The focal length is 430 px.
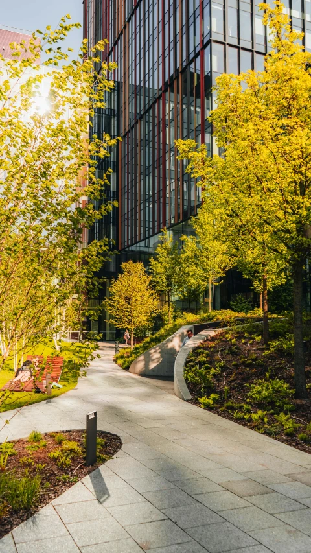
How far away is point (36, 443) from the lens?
8422 mm

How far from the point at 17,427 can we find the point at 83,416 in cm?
192

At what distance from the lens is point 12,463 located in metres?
7.20

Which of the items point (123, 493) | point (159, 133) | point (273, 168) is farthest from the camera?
point (159, 133)

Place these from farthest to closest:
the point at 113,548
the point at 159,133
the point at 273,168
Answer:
the point at 159,133 > the point at 273,168 > the point at 113,548

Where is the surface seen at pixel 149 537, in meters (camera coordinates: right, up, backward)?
(-0.06, -3.01, -4.95)

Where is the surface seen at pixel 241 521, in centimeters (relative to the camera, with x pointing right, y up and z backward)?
(108, -307, -536)

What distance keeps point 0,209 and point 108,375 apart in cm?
1621

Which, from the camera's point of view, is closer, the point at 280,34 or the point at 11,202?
the point at 11,202

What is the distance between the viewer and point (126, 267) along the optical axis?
37094 mm

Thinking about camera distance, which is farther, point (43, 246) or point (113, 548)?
point (43, 246)

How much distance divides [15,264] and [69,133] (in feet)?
6.83

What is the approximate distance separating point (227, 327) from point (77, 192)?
14.6 metres

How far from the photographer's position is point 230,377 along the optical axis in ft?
45.4

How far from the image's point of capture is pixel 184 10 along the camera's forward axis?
3725 centimetres

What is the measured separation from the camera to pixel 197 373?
48.2 feet

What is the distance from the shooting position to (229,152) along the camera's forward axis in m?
11.9

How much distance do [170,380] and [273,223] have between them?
34.7 ft

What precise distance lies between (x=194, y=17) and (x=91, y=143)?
35.0 meters

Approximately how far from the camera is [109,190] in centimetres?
6322

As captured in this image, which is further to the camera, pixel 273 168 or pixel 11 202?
pixel 273 168

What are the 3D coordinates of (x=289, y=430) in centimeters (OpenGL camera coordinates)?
(292, -335, -934)

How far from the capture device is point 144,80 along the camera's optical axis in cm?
4791
